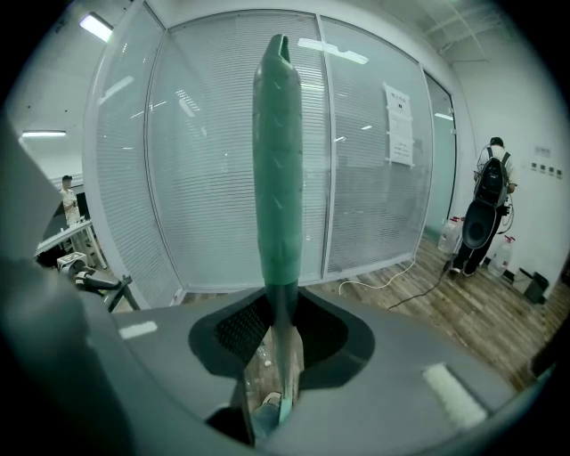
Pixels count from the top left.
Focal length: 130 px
Prompt: Order the broom at pixel x=277, y=159 and the spot at pixel x=373, y=258 by distance to the camera: which is closest?
Response: the broom at pixel x=277, y=159

Prompt: What distance is there between the broom at pixel x=277, y=159 and the spot at pixel x=289, y=274?
Response: ~0.063 m

Prompt: The spot at pixel x=343, y=179 — depth?
Response: ~0.890 m

Prompt: Tell me whether the spot at pixel x=289, y=274 is closer to the camera than the spot at pixel x=406, y=217.
Response: yes

Prompt: If I'm looking through this camera, how far away is the spot at pixel x=390, y=306?
Response: ~0.783 m

Prompt: I want to know how far the spot at pixel x=366, y=300 is from the spot at pixel x=343, y=179.
Response: ~0.949 m

